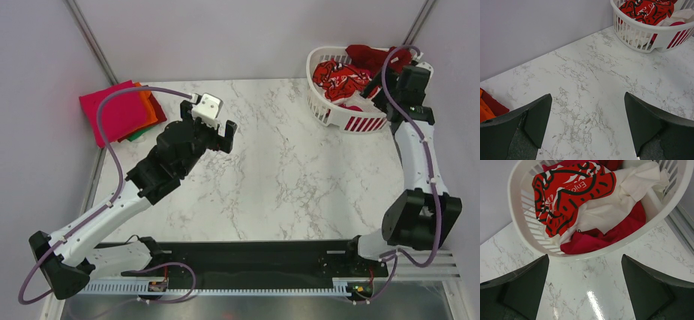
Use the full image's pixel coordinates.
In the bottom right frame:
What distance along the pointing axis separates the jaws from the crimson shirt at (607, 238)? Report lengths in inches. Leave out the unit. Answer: 4.4
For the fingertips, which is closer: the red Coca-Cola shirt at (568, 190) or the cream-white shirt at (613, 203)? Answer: red Coca-Cola shirt
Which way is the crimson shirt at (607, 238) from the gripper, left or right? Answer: right
